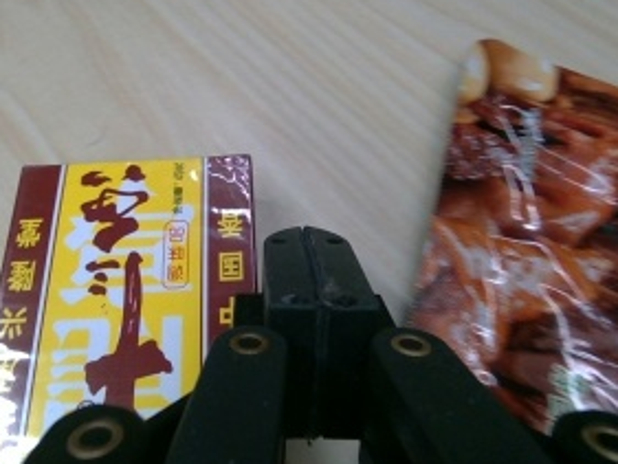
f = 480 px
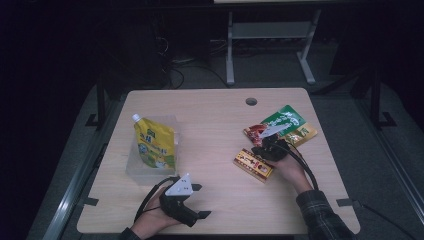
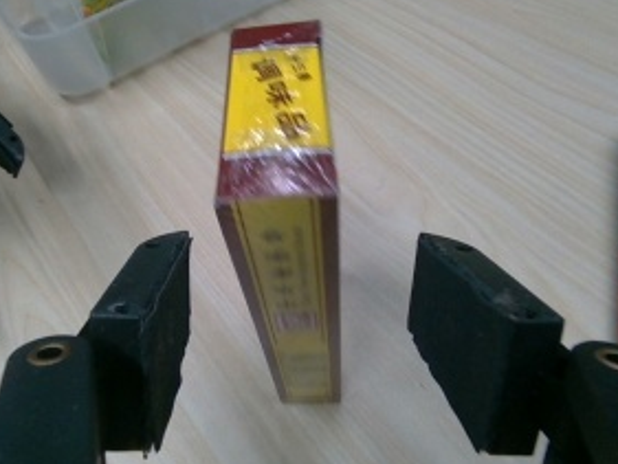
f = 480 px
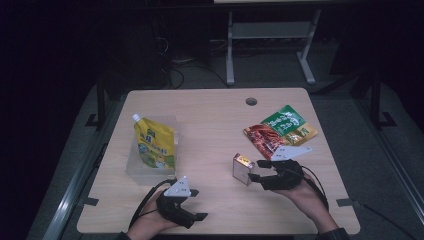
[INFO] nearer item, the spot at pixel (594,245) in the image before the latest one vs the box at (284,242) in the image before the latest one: box at (284,242) in the image before the latest one
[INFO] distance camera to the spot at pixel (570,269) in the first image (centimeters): 12.9
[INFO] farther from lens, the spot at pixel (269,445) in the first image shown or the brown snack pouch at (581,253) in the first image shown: brown snack pouch at (581,253) in the first image shown
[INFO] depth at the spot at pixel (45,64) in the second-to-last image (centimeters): 26.7
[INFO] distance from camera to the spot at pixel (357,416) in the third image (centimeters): 18.0
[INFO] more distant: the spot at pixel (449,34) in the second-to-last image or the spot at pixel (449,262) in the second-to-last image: spot at pixel (449,34) in the second-to-last image
